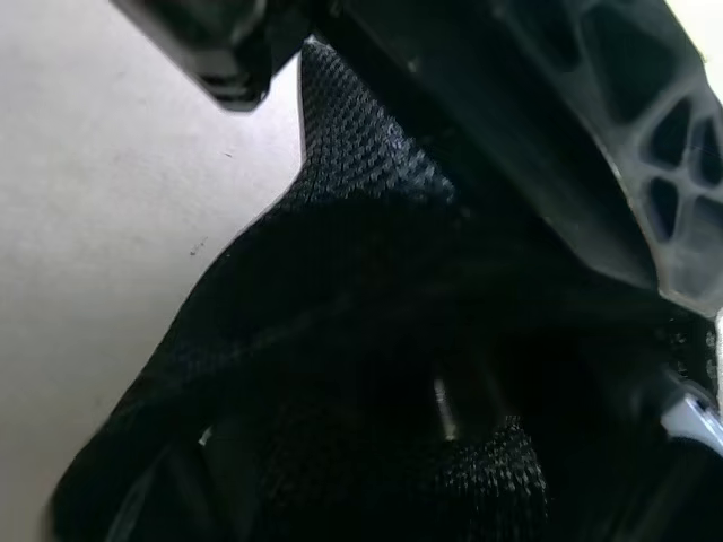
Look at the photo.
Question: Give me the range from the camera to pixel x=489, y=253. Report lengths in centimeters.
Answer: The depth of pixel x=489, y=253 is 6.0 cm.

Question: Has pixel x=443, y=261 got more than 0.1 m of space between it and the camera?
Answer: No

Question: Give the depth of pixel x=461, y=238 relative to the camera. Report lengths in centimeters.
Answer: Relative to the camera, pixel x=461, y=238 sits at a depth of 6.0 cm.

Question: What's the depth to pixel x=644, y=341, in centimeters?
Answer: From where the picture was taken, pixel x=644, y=341 is about 6.7 cm away.

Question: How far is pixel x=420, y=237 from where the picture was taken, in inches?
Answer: Pixel x=420, y=237 has a depth from the camera of 2.5 in.

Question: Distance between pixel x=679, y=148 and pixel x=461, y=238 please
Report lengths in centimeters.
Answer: Measured point to point, pixel x=679, y=148 and pixel x=461, y=238 are 3.0 cm apart.

